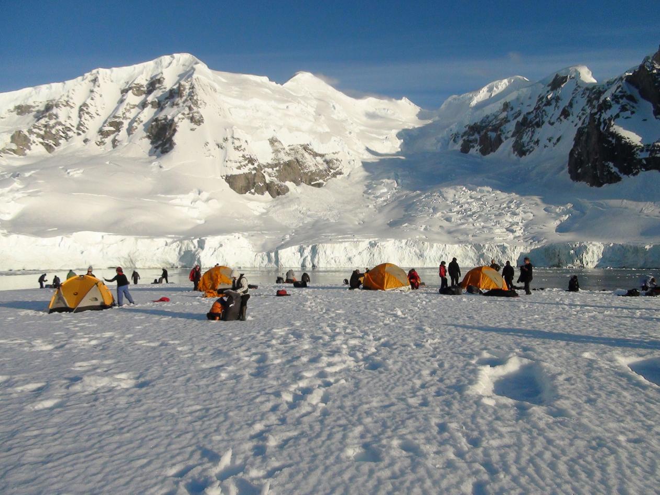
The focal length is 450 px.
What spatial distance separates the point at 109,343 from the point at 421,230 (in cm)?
6038

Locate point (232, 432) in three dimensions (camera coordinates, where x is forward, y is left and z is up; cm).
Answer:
(401, 86, -163)

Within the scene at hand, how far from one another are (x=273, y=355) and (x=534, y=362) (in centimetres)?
369

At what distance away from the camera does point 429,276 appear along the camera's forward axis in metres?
39.1

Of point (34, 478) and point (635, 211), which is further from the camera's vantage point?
point (635, 211)

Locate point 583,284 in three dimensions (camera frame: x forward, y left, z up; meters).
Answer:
(30.20, -16.84, -2.49)

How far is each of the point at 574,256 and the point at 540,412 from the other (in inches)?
2208

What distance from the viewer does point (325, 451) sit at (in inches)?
145

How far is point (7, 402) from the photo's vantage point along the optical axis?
4.71m

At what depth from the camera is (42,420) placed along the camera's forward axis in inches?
167

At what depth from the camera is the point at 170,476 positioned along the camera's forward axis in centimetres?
329

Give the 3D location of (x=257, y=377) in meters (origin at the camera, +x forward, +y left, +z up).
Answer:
(5.66, 0.91, -1.62)

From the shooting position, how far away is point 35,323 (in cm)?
1039

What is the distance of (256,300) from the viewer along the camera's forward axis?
50.7 feet

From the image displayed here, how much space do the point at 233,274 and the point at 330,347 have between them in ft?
20.0

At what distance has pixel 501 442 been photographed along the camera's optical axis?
388 centimetres

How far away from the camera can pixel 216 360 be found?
6514 mm

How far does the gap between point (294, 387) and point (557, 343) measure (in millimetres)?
4791

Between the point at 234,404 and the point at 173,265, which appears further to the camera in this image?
the point at 173,265

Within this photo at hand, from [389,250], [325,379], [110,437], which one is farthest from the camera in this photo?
[389,250]

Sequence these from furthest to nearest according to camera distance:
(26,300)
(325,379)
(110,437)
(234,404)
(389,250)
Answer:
1. (389,250)
2. (26,300)
3. (325,379)
4. (234,404)
5. (110,437)

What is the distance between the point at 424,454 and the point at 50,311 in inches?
474

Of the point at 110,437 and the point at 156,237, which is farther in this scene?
the point at 156,237
